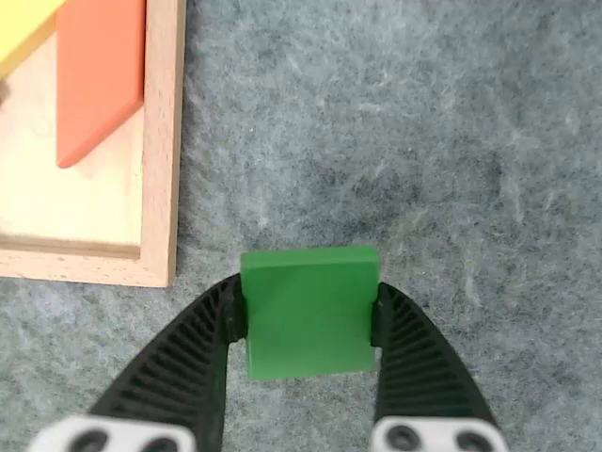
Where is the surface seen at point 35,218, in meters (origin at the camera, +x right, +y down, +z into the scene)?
(-0.093, -0.001, 0.153)

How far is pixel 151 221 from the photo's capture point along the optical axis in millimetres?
147

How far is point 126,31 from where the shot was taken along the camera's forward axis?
0.14 metres

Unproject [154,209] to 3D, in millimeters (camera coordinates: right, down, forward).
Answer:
(-49, -4, 147)

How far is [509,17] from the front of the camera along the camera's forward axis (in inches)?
5.78

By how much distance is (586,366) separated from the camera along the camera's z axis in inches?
6.70

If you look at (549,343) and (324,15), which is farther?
(549,343)

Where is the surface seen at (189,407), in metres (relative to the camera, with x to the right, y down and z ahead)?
(-0.021, 0.036, 0.083)

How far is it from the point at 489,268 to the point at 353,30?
0.328ft

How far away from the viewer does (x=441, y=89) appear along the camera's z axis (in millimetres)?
150

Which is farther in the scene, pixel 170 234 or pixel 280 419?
pixel 280 419

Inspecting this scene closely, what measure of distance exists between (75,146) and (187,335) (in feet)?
0.26

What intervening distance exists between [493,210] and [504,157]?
0.76 inches

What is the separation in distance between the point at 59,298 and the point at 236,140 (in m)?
0.09

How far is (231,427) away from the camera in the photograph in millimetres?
170

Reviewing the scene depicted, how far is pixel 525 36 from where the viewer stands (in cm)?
14.8

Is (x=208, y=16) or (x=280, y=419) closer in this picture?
(x=208, y=16)

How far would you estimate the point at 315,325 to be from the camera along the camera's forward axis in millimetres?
127

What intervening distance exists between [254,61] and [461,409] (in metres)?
0.12

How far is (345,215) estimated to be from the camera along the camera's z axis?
0.517ft

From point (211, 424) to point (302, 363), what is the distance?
54 mm
